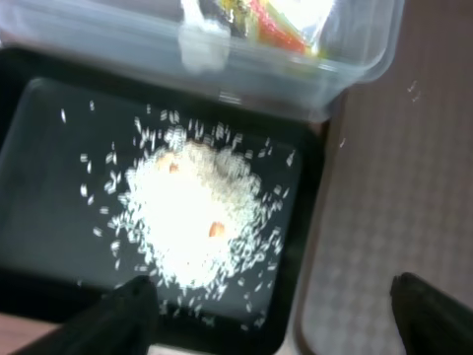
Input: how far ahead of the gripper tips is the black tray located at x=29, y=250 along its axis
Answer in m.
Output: I'd say 0.13 m.
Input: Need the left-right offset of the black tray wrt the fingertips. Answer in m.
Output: Probably 0.20 m to the left.
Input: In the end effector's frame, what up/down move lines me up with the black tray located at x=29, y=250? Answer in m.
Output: You'd move 0.09 m down.
